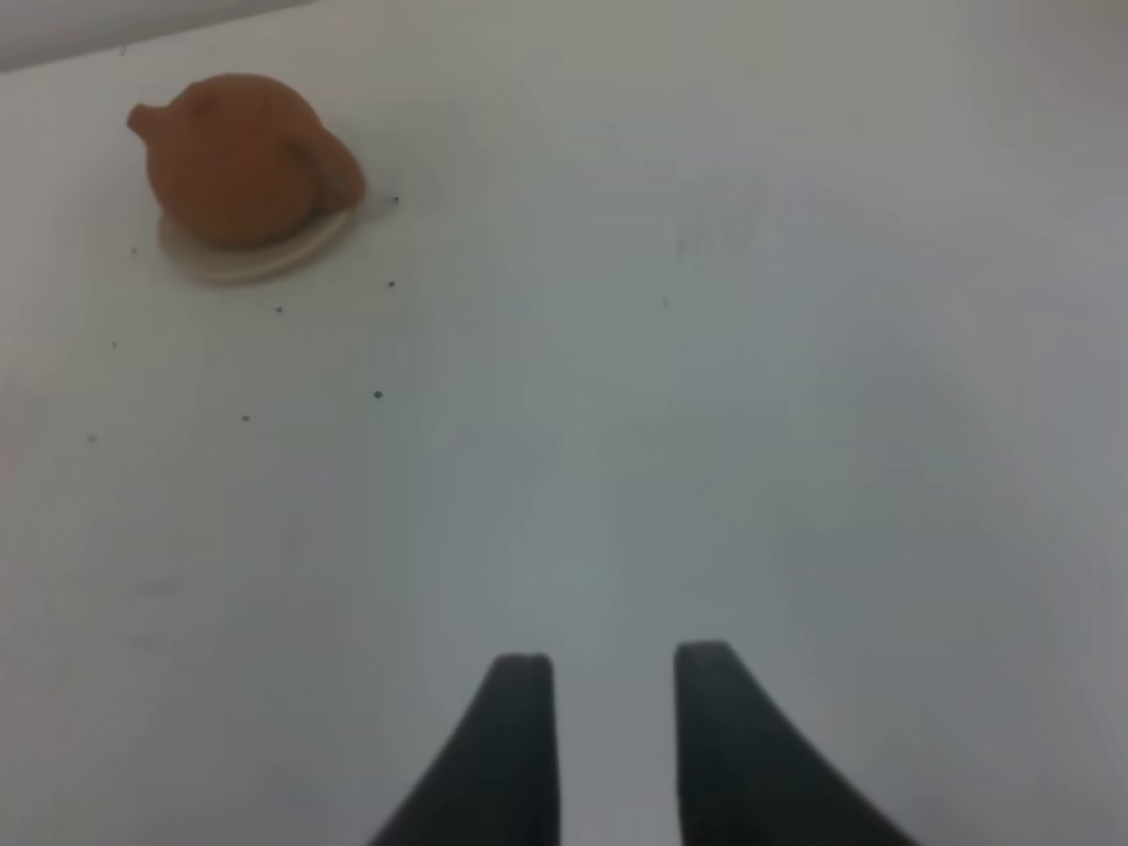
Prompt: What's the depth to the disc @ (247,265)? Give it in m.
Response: Approximately 0.54 m.

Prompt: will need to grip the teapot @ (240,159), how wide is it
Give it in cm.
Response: Approximately 9 cm.

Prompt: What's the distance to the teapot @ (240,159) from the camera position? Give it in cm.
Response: Approximately 50 cm.

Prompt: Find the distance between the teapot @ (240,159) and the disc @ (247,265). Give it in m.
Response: Approximately 0.06 m.

